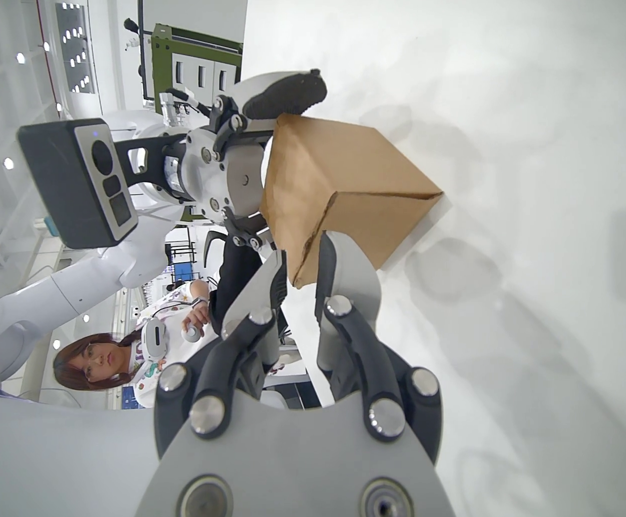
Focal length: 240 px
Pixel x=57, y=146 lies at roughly 9.6 cm from the camera.
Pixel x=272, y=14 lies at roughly 29.7 cm from the camera.
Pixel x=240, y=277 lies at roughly 62.1 cm from the camera.
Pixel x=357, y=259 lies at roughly 10.1 cm from the camera.
